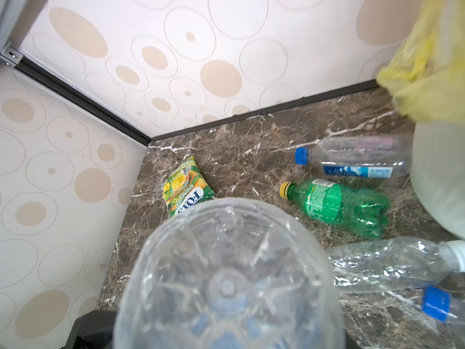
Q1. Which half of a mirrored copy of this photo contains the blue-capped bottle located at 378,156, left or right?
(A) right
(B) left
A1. B

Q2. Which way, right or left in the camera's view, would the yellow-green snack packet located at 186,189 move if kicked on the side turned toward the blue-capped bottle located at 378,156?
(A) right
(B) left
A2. B

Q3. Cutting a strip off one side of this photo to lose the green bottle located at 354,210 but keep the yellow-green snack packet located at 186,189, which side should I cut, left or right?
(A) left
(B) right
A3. B

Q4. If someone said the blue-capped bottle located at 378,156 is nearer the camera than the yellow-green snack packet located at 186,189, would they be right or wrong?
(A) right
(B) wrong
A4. A

